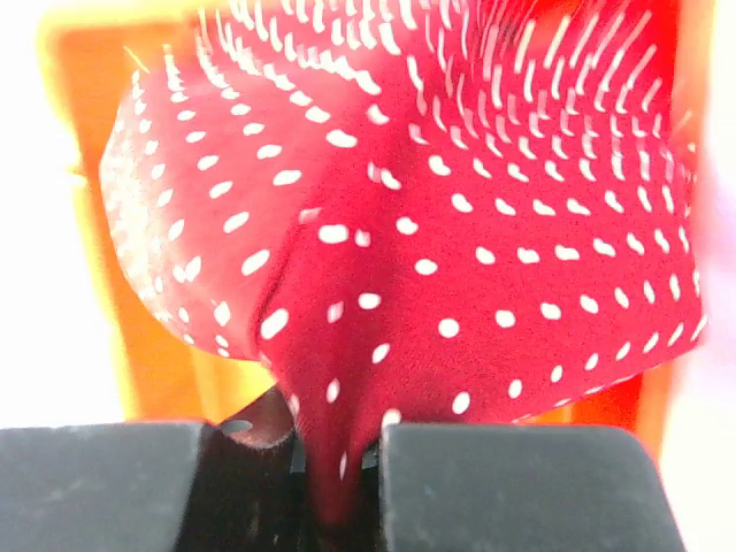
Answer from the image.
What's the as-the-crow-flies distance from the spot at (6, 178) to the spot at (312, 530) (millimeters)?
357
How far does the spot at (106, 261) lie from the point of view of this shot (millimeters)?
225
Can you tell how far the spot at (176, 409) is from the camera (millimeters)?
268
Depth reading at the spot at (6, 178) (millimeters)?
309
